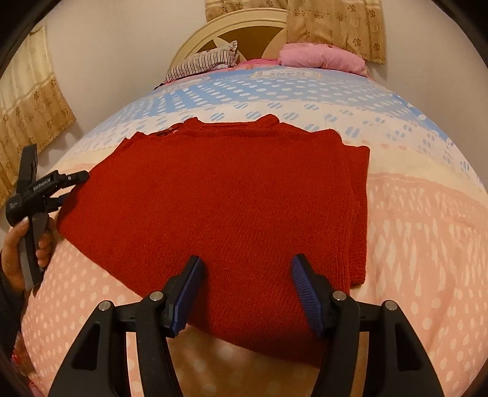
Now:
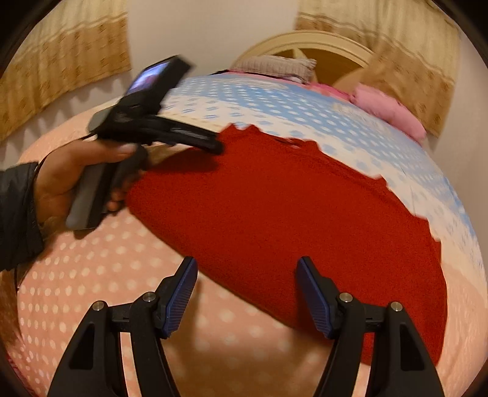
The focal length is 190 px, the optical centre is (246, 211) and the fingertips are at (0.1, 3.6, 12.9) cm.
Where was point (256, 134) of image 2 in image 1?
[140, 138]
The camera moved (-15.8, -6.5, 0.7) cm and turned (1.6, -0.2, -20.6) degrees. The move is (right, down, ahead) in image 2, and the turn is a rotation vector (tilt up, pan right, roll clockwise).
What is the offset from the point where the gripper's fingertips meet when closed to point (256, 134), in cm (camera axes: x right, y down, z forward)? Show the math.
Same point in image 1: (140, 138)
Lens distortion: too large to triangulate
Estimated depth: about 28.9 cm
Right of the camera: about 1.7 cm
Down from the camera: about -12.5 cm
From the fingertips = (right, down, depth) - fingertips = (1.7, -12.5, 28.9) - (0.1, 3.6, 12.9) = (1.6, -16.1, 16.0) cm
Between the fingers? no
